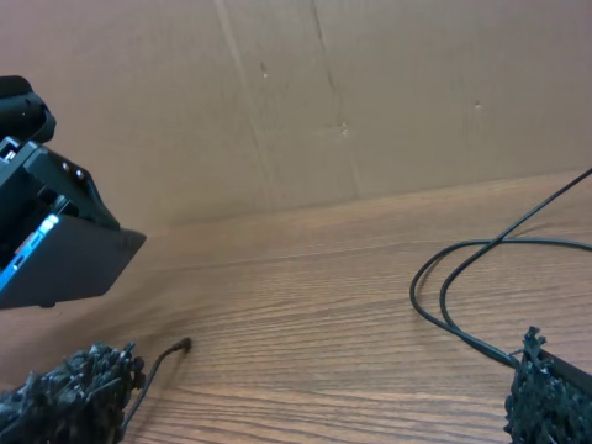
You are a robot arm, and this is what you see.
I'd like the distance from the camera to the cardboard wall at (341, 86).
About 581 mm
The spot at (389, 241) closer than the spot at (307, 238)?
Yes
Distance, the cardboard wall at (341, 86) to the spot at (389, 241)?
About 241 mm
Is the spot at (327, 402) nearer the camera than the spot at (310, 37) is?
Yes
